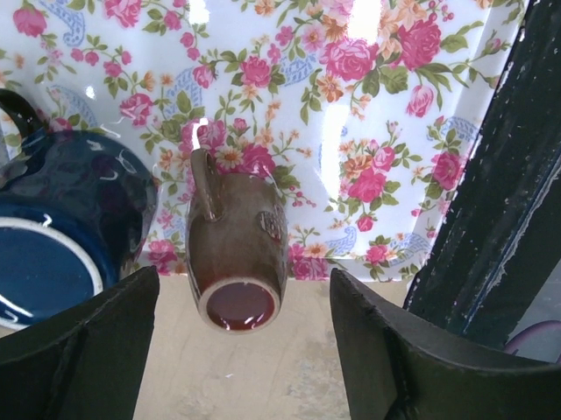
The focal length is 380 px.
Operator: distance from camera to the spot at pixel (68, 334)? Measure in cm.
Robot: 8.0 cm
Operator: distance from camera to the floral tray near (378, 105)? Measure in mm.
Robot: 233 mm
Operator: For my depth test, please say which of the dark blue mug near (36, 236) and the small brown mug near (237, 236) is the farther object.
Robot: the small brown mug
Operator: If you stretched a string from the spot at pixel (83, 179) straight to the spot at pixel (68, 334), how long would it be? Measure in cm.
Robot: 11.8 cm
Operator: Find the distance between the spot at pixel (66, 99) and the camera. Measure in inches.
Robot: 8.2 in
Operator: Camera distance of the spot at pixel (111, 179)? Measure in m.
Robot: 0.194 m
